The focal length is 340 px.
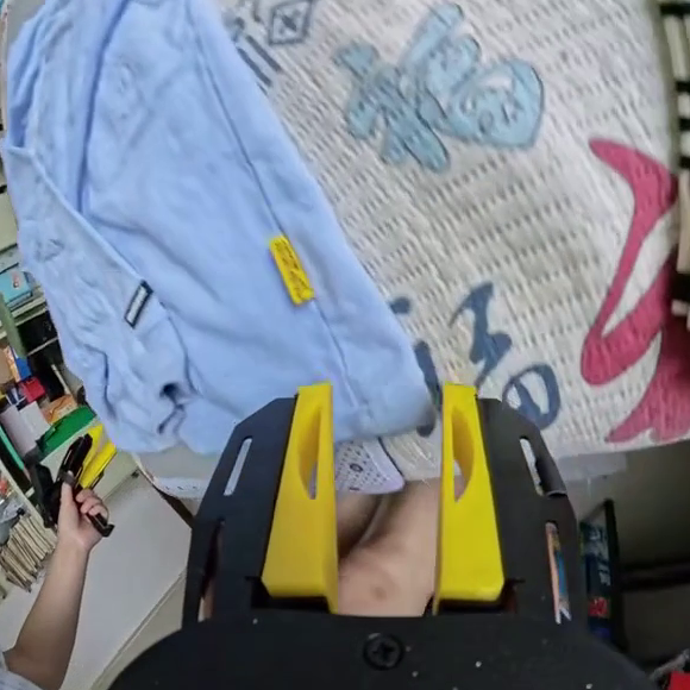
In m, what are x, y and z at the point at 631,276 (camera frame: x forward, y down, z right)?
(0.134, -0.042, 0.147)

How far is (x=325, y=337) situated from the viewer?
0.24 meters

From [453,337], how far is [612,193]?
0.407 feet

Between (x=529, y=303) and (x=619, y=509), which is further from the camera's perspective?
(x=619, y=509)

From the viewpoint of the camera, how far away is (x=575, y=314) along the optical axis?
0.516 feet

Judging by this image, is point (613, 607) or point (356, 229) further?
point (613, 607)

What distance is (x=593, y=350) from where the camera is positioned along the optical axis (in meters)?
0.16

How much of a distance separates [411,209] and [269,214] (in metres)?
0.10

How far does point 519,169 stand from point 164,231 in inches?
10.76

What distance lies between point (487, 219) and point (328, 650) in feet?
0.62

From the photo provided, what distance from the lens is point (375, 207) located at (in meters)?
0.19

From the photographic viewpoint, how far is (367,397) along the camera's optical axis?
24.2 centimetres

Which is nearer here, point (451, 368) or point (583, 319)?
point (583, 319)

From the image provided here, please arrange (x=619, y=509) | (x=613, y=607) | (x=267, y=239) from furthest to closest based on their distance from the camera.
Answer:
1. (x=619, y=509)
2. (x=613, y=607)
3. (x=267, y=239)

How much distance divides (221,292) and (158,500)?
3216 millimetres

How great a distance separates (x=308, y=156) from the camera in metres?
0.20

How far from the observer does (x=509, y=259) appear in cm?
16.8

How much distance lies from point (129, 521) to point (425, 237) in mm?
3331

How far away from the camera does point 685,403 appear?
5.46 inches

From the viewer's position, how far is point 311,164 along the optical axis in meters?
0.20

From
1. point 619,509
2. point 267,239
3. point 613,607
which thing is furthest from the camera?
point 619,509

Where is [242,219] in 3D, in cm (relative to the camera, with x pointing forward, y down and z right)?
(23.1, -9.0, -7.4)

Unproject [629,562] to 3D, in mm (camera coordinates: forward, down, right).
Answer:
(785, 799, 1075)
